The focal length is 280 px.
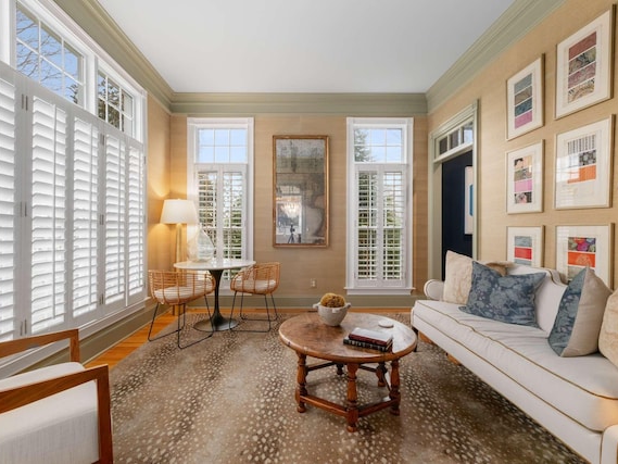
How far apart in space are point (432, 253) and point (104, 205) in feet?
13.4

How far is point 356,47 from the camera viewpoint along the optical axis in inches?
120

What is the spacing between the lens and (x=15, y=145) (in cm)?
176

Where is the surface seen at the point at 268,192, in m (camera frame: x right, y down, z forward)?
(-0.61, -0.58, 4.17)

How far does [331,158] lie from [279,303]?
2.29m

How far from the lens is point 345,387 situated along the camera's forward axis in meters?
2.09

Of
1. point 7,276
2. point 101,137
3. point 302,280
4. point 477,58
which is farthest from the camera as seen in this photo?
point 302,280

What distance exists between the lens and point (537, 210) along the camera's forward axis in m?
2.43

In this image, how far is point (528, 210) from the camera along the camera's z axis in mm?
2523

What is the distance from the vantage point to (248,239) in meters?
4.16

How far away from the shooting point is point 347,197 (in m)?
4.22

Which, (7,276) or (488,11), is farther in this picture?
(488,11)

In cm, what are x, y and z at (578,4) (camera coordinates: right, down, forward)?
(194, -164, 210)

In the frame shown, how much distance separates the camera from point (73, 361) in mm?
1524

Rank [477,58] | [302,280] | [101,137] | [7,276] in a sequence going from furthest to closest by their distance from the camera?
[302,280] → [477,58] → [101,137] → [7,276]

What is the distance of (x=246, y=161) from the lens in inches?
164

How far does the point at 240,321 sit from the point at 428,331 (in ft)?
7.25

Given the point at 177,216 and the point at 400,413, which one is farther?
the point at 177,216

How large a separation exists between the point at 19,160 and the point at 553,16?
4.06 metres

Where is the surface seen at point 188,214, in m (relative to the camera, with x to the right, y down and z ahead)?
(-1.56, -0.22, 3.58)

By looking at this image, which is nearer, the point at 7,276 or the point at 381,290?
the point at 7,276

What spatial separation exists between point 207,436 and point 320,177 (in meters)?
3.33

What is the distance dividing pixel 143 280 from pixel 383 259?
3229mm
